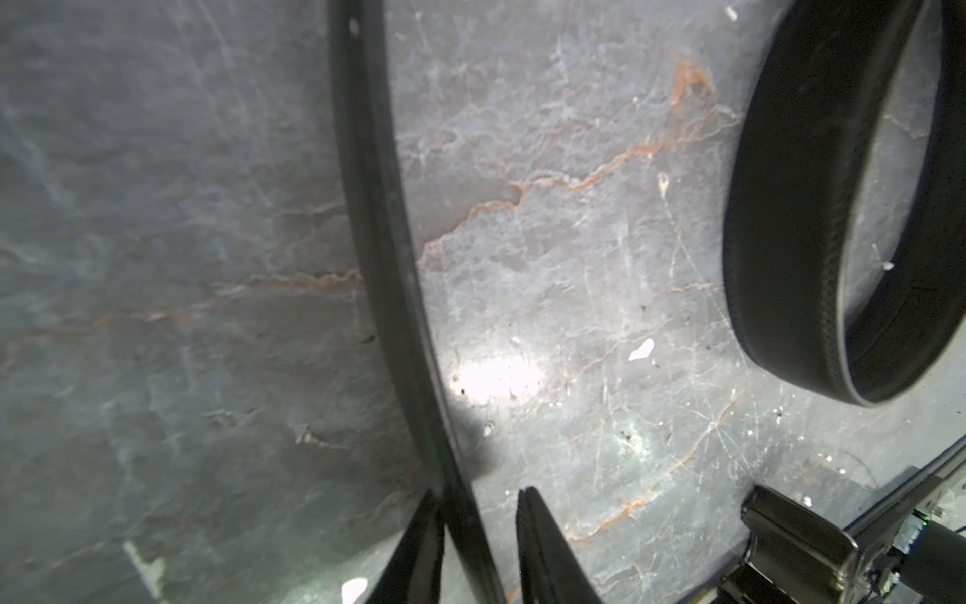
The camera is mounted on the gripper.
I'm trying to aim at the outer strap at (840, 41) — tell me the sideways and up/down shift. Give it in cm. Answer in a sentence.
Depth aside, aligning with the outer strap at (840, 41) needs a move of 10.8 cm right and 10.9 cm up.
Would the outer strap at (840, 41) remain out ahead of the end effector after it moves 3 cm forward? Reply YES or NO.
YES.
